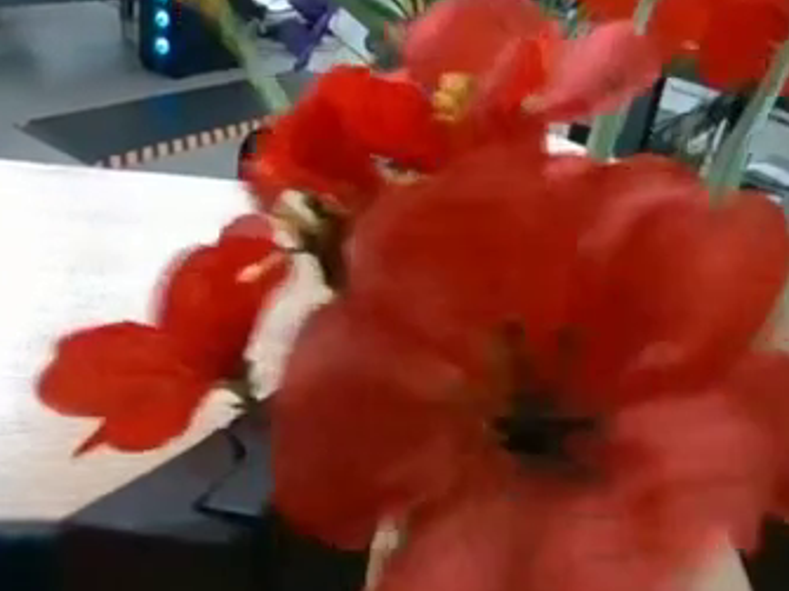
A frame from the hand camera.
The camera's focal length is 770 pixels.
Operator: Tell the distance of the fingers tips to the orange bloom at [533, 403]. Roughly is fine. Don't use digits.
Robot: Four centimetres.
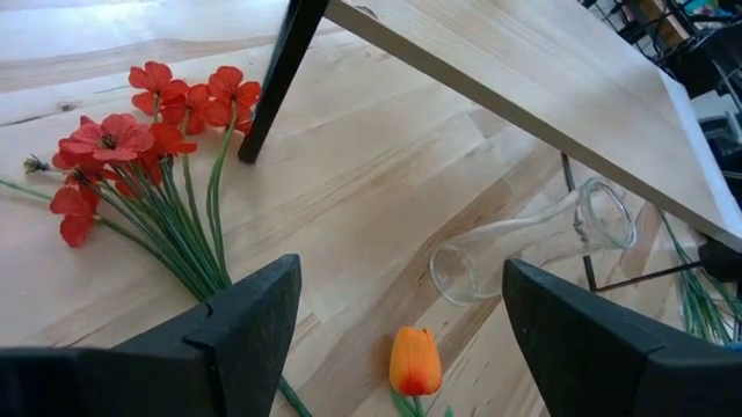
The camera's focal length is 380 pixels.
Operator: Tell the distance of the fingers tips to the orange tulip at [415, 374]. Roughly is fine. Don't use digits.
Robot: Sixteen centimetres.
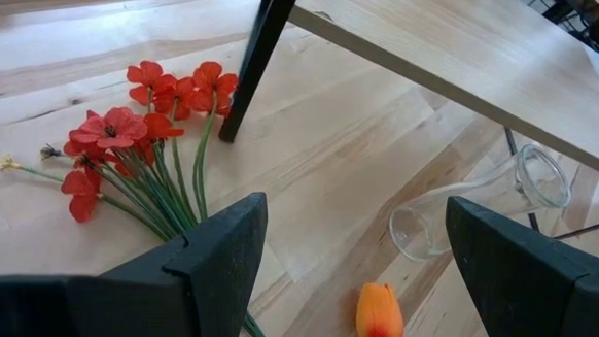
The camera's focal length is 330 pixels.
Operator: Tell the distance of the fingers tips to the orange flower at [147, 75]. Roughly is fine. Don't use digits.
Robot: Twenty-three centimetres.
